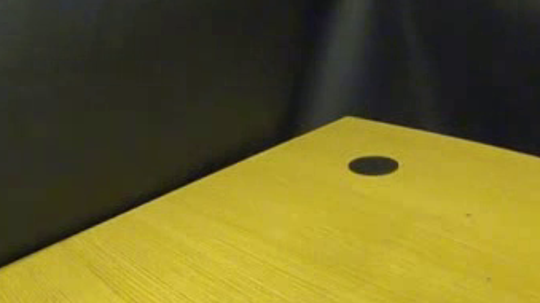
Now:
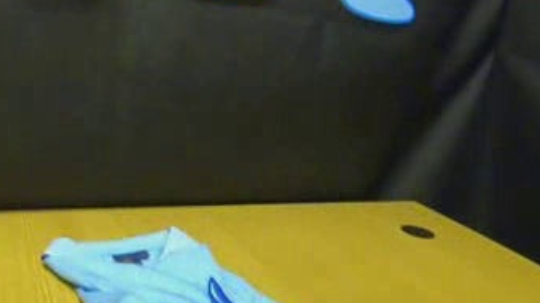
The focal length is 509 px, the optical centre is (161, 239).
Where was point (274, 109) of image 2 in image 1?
[90, 68]
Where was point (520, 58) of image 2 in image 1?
out of view
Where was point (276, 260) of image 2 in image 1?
out of view
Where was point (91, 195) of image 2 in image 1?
out of view
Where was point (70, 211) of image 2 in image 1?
out of view
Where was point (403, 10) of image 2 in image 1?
out of view
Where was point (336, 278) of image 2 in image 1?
out of view
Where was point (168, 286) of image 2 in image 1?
out of view
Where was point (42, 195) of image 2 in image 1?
out of view
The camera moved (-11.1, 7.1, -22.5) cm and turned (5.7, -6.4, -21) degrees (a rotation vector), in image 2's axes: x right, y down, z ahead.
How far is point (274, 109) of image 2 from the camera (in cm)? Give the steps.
In image 1: (90, 68)
Lens distortion: too large to triangulate
Depth ≈ 64.9 cm
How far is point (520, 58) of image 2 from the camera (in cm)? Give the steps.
In image 1: out of view, so can't triangulate
Depth ≈ 66.5 cm
